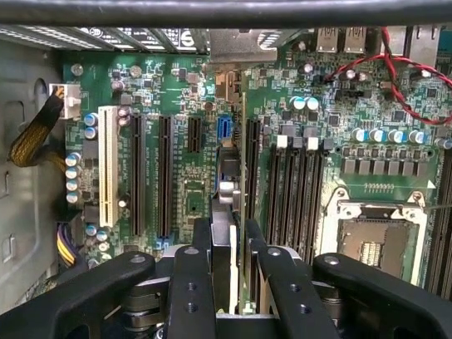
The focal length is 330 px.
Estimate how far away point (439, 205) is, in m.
0.220
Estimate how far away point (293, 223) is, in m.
0.241
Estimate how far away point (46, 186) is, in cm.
22.9
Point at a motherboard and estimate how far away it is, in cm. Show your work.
Position in the image: (342, 172)
Edges: (66, 149), (442, 170)
Apparent size = √((442 − 66)² + (170 − 149)²) = 377 px
Real size ≈ 27.4 cm
Depth = focal length × real size / apparent size = 330 × 27.4 / 377 = 24.0 cm
